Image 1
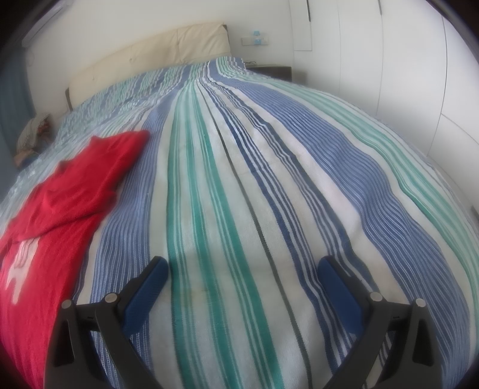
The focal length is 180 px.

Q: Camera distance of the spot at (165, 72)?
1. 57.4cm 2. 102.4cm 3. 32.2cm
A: 2. 102.4cm
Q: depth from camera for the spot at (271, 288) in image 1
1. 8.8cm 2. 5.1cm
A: 1. 8.8cm
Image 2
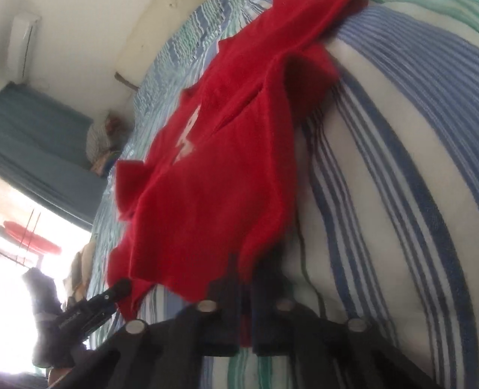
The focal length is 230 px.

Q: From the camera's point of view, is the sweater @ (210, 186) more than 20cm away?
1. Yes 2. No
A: 2. No
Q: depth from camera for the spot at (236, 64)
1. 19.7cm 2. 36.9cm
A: 1. 19.7cm
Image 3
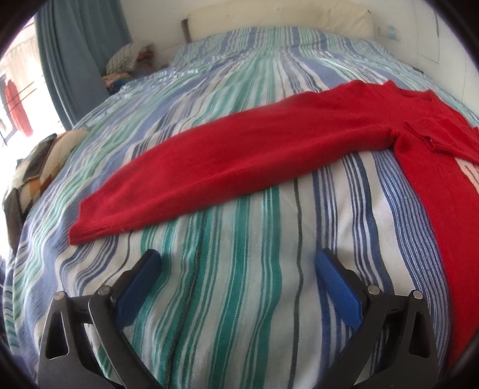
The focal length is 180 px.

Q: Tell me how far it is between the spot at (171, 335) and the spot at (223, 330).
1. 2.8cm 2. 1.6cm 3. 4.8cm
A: 1. 2.8cm
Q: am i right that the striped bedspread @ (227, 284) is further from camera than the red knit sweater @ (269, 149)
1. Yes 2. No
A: 2. No
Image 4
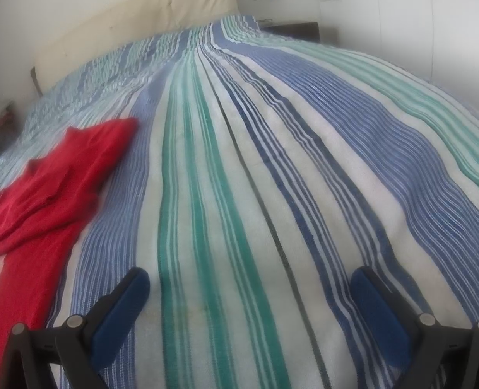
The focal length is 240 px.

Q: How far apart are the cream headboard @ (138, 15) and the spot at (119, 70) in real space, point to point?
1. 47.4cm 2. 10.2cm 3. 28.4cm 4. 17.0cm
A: 1. 47.4cm
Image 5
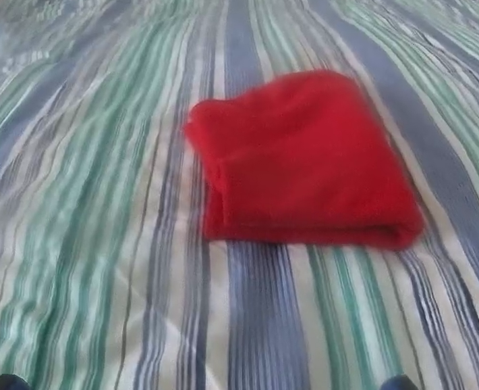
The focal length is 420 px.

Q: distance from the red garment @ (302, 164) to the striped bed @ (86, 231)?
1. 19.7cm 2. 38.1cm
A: 1. 19.7cm
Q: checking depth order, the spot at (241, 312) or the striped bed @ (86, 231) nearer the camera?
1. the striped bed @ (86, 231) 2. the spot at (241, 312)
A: 2. the spot at (241, 312)
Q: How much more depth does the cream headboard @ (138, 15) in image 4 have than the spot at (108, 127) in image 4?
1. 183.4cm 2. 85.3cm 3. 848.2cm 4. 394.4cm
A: 2. 85.3cm
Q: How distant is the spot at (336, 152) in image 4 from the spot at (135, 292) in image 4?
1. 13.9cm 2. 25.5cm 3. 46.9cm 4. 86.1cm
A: 1. 13.9cm
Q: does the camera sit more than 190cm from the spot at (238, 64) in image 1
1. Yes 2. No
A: 2. No
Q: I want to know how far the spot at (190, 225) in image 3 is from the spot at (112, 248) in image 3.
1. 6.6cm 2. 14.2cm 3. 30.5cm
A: 1. 6.6cm
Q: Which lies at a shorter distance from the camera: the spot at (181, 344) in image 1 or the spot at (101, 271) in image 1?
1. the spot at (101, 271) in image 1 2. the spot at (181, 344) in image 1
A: 2. the spot at (181, 344) in image 1
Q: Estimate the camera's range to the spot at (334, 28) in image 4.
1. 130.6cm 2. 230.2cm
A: 1. 130.6cm
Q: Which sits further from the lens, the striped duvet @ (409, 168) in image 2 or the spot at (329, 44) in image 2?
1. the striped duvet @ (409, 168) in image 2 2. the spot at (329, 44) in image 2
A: 2. the spot at (329, 44) in image 2
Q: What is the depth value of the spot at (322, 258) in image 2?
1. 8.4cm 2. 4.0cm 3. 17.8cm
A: 1. 8.4cm
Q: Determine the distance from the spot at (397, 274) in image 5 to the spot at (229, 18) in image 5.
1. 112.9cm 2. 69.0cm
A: 2. 69.0cm
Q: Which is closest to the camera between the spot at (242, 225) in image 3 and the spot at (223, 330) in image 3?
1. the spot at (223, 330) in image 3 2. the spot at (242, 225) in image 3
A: 1. the spot at (223, 330) in image 3
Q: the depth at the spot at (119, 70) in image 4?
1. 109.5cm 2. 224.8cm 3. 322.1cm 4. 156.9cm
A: 1. 109.5cm
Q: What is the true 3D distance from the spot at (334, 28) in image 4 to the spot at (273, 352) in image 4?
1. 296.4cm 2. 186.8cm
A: 2. 186.8cm
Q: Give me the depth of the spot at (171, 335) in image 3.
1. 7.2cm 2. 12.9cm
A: 1. 7.2cm
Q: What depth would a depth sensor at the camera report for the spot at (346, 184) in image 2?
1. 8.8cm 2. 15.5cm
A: 1. 8.8cm
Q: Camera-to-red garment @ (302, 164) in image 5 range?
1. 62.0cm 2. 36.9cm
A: 2. 36.9cm
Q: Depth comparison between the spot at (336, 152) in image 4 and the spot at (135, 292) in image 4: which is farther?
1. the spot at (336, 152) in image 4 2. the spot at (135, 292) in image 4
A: 1. the spot at (336, 152) in image 4
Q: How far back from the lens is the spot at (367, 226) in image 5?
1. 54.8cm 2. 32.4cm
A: 2. 32.4cm
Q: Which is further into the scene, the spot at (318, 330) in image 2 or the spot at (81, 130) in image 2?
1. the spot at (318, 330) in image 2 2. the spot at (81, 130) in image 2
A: 2. the spot at (81, 130) in image 2
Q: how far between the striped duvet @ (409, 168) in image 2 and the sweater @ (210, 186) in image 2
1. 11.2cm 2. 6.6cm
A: 1. 11.2cm
